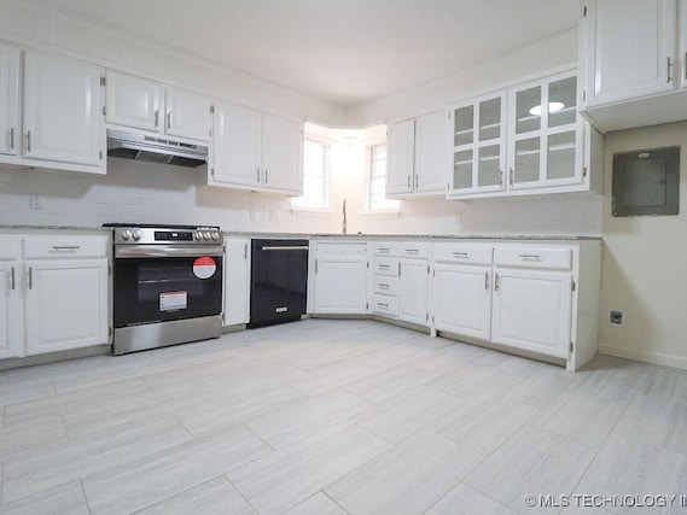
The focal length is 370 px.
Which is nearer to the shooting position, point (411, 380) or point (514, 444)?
point (514, 444)

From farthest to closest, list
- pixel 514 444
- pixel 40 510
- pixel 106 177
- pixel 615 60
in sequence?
pixel 106 177
pixel 615 60
pixel 514 444
pixel 40 510

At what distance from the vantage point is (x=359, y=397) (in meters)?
2.00

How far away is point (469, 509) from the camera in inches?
45.7

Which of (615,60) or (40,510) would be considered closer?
(40,510)

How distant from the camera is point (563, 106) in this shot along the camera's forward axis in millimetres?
2718

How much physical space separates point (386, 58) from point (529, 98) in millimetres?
1321

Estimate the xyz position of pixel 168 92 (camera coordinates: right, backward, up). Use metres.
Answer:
(-1.47, -3.21, 1.40)

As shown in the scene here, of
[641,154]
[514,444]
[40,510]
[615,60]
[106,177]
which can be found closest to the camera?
[40,510]

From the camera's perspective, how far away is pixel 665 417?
176 cm

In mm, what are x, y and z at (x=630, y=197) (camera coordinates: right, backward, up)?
(2122, -2677, 446)

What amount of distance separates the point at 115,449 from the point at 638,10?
11.5 feet

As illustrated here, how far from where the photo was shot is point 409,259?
3450 millimetres

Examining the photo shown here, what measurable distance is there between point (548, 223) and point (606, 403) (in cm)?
161

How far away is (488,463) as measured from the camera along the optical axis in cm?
140

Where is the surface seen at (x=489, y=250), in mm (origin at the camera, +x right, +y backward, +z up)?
(1119, -2813, 56)

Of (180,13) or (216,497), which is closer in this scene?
(216,497)

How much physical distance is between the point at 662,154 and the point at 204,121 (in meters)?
3.64

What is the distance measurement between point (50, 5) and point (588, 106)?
383cm

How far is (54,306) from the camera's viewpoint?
8.25 feet

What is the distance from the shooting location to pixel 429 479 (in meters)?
1.31

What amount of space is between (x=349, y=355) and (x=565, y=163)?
6.98ft

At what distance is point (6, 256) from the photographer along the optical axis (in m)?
2.36
